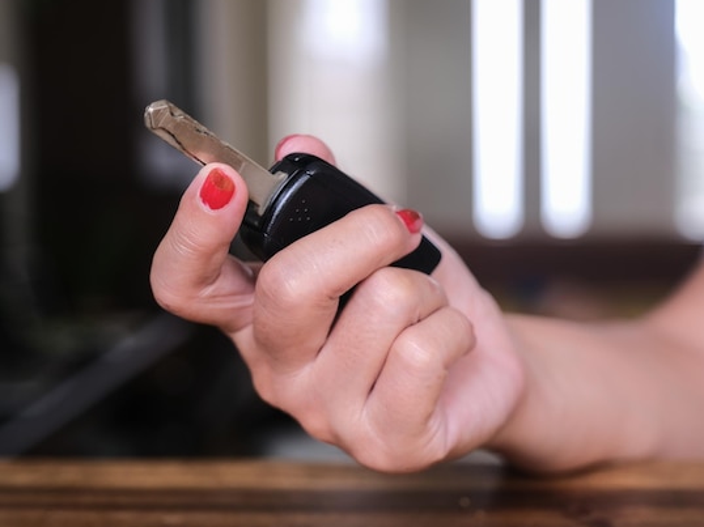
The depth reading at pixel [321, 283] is 42 centimeters.
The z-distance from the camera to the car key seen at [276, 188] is 42 centimeters.
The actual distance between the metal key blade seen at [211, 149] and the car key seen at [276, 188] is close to 2 centimeters.
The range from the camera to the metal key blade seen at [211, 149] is 41 centimeters.
